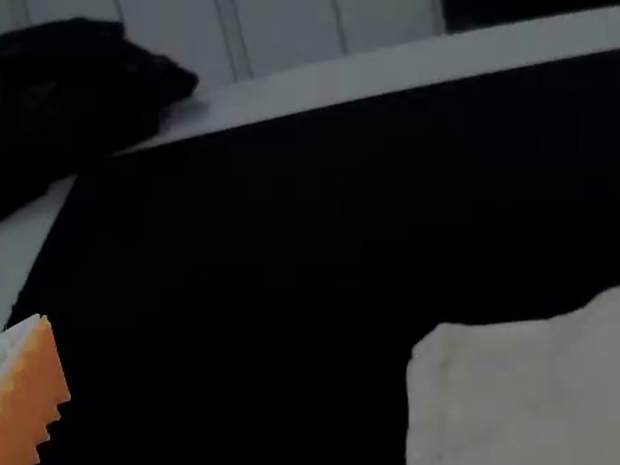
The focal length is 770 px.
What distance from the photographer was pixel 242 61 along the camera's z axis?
3441 mm

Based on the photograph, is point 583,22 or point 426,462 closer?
point 426,462

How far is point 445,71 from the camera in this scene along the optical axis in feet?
3.08

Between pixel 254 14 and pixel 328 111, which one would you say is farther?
pixel 254 14

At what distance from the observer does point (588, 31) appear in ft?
3.25

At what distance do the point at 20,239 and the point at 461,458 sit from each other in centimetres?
57.6

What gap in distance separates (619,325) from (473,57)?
0.63 meters

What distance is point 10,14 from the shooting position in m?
3.26

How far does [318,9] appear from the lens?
3.32 metres

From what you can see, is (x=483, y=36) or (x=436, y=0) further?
(x=436, y=0)

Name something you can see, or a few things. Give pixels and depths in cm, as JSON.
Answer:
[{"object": "towel", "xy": [540, 421], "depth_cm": 36.6}]

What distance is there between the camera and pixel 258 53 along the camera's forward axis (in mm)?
3420

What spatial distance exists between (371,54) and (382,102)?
10.16 inches

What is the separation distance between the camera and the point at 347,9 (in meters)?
3.32

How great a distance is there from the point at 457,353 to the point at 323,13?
3088mm

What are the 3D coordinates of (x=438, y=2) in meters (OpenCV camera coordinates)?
(0.600, -1.086, 3.439)

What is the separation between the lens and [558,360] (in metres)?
0.40

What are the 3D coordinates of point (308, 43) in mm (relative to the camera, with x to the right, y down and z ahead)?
(-12, -856, 3403)
